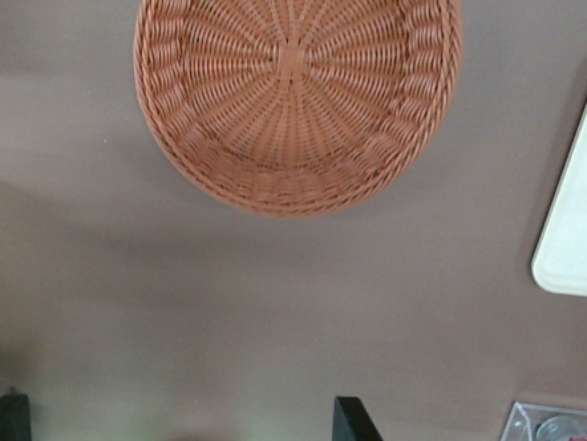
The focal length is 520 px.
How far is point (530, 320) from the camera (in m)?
0.599
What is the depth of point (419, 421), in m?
0.664
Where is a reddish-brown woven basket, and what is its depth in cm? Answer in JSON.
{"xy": [298, 36], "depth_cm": 49.5}
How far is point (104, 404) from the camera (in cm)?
69.4
